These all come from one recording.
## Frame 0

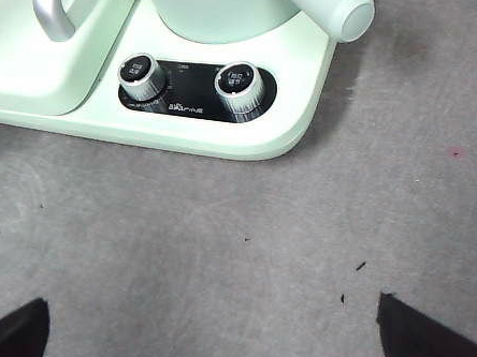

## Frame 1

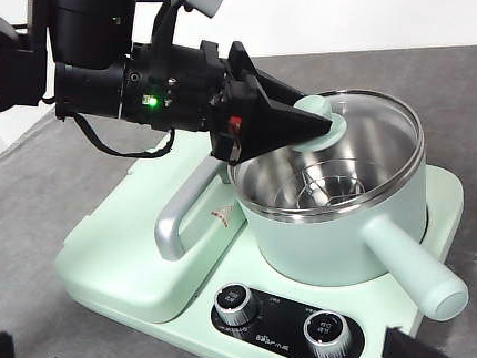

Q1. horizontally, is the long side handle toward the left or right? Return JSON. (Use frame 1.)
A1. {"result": "right"}

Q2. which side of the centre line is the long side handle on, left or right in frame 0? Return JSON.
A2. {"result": "right"}

